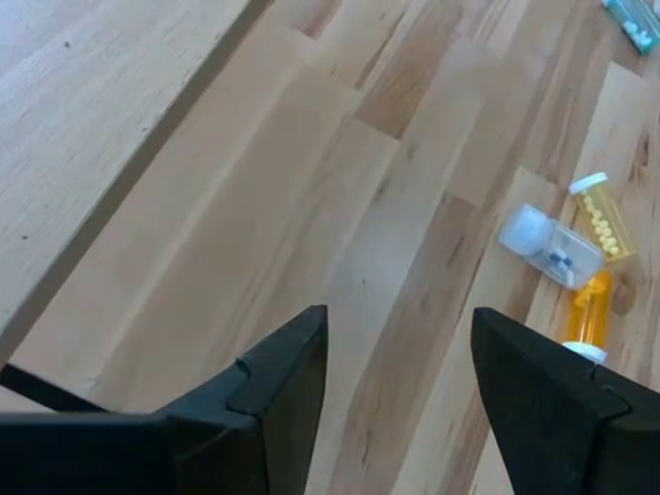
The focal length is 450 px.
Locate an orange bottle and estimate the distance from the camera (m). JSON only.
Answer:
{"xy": [586, 315], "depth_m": 0.288}

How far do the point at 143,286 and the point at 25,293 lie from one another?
15.4 centimetres

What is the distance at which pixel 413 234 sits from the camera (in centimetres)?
30.3

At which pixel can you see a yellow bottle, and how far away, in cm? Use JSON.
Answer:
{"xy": [600, 217], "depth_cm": 31.4}

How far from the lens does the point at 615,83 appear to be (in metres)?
0.362

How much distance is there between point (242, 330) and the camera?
276 millimetres

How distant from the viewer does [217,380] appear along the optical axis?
0.230ft

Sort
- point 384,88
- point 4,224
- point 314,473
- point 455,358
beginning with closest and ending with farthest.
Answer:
point 4,224
point 314,473
point 455,358
point 384,88

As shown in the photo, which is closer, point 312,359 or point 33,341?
point 312,359

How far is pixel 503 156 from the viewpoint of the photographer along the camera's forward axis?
1.078ft

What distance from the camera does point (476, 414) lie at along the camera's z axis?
0.277m

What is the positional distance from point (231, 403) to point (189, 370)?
222 millimetres

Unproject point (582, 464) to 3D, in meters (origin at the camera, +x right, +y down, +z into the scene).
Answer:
(0.036, 0.031, 0.059)

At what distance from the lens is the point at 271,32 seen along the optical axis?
334 mm

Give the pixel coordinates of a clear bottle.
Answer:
[550,246]

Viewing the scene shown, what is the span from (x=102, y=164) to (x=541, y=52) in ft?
1.181

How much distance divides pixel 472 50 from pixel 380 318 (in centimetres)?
23.2

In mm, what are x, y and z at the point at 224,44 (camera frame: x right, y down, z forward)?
(-37, -71, 160)

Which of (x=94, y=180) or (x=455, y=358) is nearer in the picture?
(x=94, y=180)

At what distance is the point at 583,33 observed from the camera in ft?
1.225
